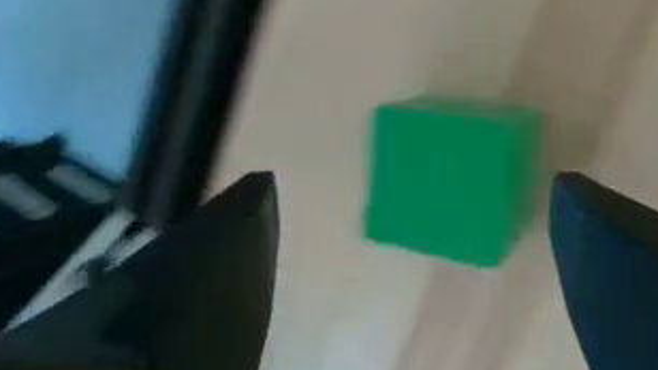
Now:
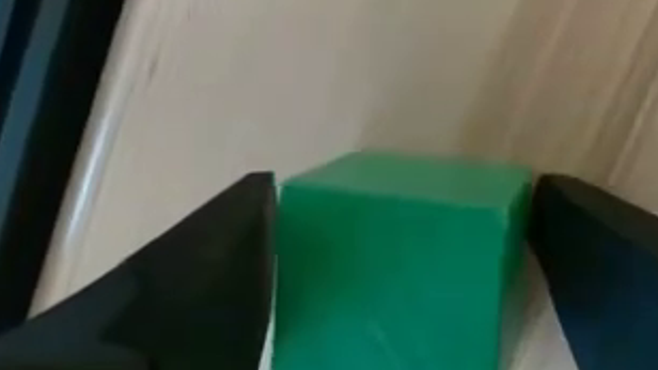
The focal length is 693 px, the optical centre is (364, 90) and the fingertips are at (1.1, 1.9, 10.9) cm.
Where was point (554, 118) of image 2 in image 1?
[565, 75]
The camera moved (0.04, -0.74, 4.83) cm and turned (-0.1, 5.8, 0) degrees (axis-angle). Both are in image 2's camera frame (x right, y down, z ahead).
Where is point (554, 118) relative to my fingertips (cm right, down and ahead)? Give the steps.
Match in image 1: (565, 75)
Lens distortion: small
Without the rotation = (565, 75) rotated by (0.1, -5.8, 0) degrees = (491, 74)
Shift in x = 491 - 554 = -63 px
Pixels from centre = 491 - 364 = 127 px
Depth = (focal length · move right - pixels from centre · move ahead) / shift = (693 · 0.04 - 127 · 4.83) / (-63) = (27.72 - 613.41) / (-63) = -585.69 / (-63) = 9.3 cm
Right of the camera = (x - centre x) · depth / focal length = (554 - 364) · 9.3 / 693 = 2.5 cm
Down from the camera = (y - centre y) · depth / focal length = (118 - 90) · 9.3 / 693 = 0.4 cm
From the fingertips = (right, down, depth) - fingertips = (2.5, 0.4, 9.3) - (1.1, 1.9, 10.9) = (1.4, -1.5, -1.6) cm
If I closed now, would that point be between the fingertips? no
